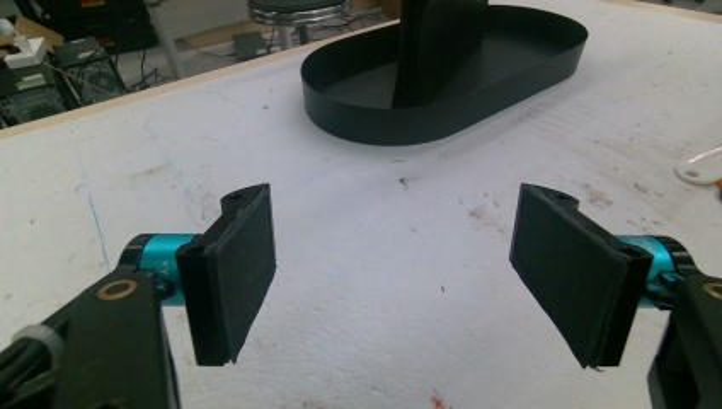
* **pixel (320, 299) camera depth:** 18.0 cm
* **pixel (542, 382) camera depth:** 14.6 cm
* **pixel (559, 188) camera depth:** 23.0 cm
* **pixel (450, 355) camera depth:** 15.6 cm
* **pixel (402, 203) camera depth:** 22.6 cm
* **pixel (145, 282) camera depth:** 6.8 cm
